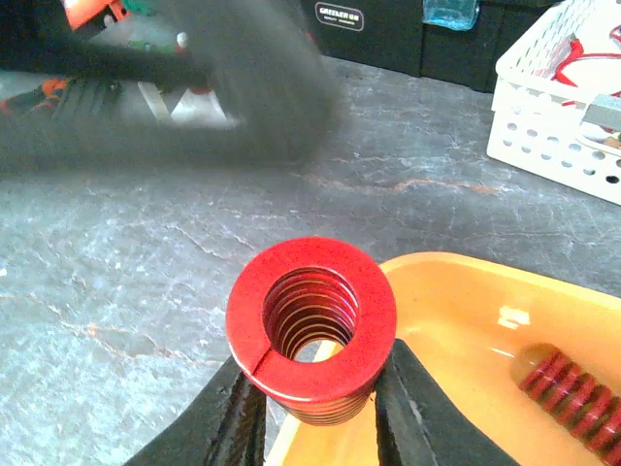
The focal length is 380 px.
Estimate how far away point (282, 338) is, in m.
0.094
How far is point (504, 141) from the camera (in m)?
0.286
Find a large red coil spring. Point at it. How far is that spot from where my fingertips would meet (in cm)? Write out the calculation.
Where the fingertips would meet: pixel (311, 361), depth: about 9.6 cm
Large red coil spring: pixel (583, 405), depth: about 17.5 cm
Ahead = object depth - fingertip depth = 17.5 - 9.6 = 7.9 cm
Right of the fingertips: about 12.9 cm
Down from the fingertips: about 4.9 cm
Straight-line distance = sqrt(ahead^2 + right^2 + down^2) = sqrt(7.9^2 + 12.9^2 + 4.9^2) = 15.9 cm
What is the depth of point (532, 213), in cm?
27.2
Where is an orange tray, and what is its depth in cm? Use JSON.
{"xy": [471, 311], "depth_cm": 20.5}
